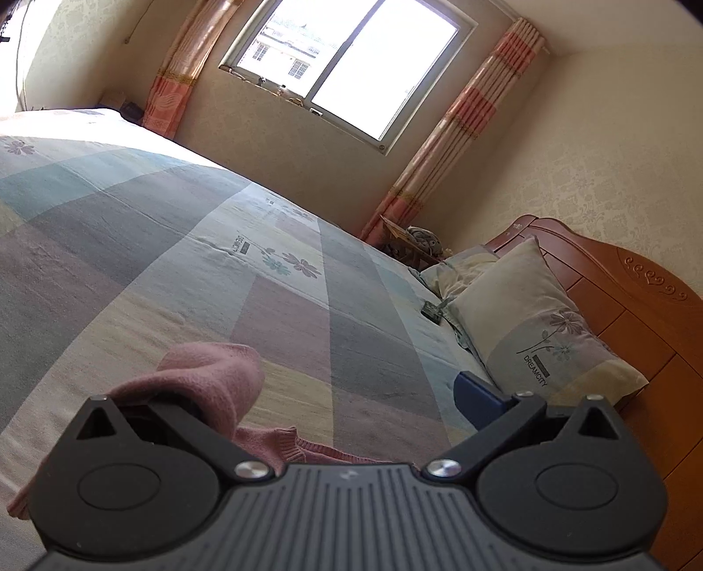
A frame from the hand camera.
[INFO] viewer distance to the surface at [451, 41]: 185.6 centimetres
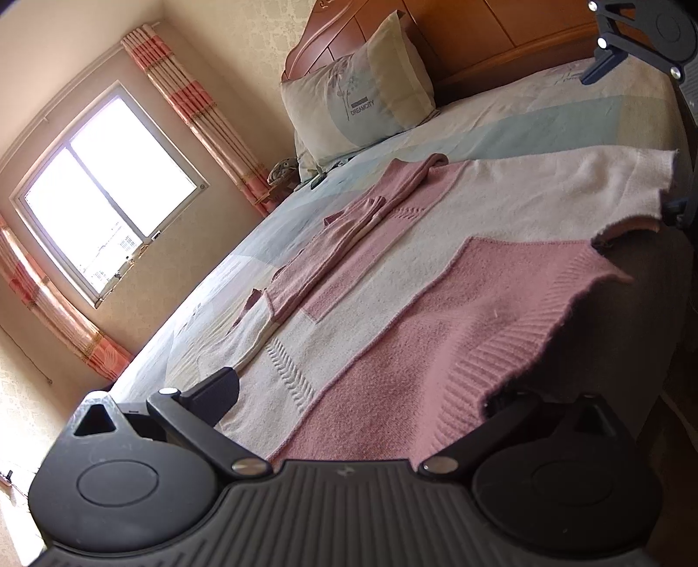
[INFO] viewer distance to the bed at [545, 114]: 36.3 centimetres
